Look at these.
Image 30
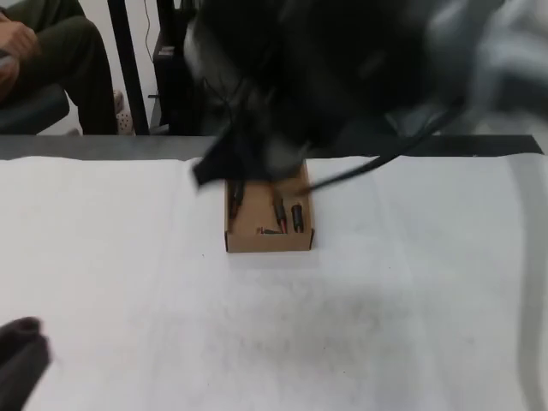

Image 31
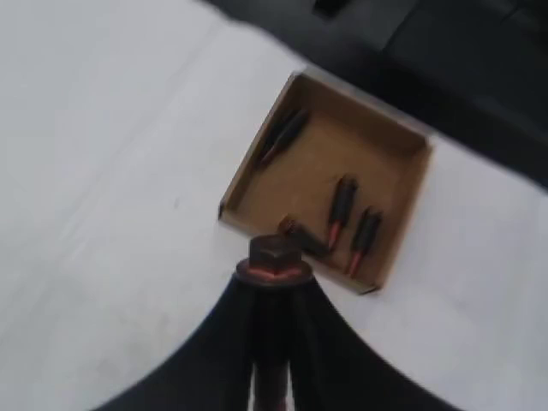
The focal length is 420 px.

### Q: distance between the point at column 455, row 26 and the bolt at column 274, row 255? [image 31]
102.0 centimeters.

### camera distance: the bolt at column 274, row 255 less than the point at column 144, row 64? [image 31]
Yep.

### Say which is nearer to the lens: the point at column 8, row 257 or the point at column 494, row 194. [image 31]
The point at column 8, row 257.

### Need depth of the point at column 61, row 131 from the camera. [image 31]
38.4 centimeters.

